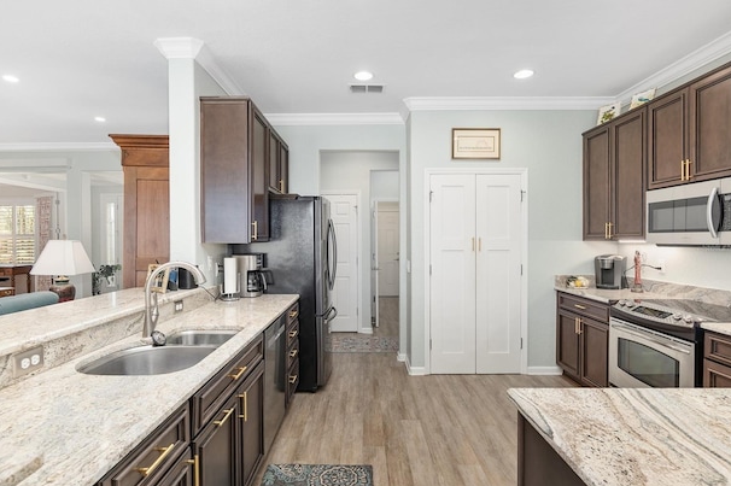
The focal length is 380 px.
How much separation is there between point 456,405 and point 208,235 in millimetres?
2388

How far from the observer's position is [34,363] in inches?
53.9

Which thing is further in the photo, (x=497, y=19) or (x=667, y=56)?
(x=667, y=56)

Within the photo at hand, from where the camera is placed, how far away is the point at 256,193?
2.98 meters

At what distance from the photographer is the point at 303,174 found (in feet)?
13.8

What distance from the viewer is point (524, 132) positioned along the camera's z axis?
3.84 m

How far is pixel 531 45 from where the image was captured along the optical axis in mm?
2735

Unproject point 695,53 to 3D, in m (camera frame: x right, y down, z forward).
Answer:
(2.43, -1.39, 2.87)

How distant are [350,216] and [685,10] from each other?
3.95 m

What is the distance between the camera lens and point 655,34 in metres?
2.62

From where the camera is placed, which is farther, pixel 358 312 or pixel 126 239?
pixel 358 312

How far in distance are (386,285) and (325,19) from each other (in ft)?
23.7

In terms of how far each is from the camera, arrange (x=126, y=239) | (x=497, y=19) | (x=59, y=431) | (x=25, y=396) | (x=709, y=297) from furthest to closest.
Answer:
(x=126, y=239) > (x=709, y=297) > (x=497, y=19) > (x=25, y=396) > (x=59, y=431)

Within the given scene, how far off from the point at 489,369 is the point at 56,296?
394cm

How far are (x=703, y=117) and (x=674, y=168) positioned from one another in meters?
0.37

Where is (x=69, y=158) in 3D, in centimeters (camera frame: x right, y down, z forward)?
(-425, -121, 542)

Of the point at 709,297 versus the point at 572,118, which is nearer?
the point at 709,297

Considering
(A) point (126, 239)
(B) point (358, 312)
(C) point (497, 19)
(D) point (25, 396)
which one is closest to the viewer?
(D) point (25, 396)

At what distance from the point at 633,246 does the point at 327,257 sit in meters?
2.88

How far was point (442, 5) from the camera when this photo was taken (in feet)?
7.46

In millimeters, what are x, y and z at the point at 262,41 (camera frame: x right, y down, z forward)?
(-714, -1390, 2645)

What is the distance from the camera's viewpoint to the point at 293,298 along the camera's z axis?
315cm

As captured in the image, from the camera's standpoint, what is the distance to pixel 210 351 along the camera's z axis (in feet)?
6.34
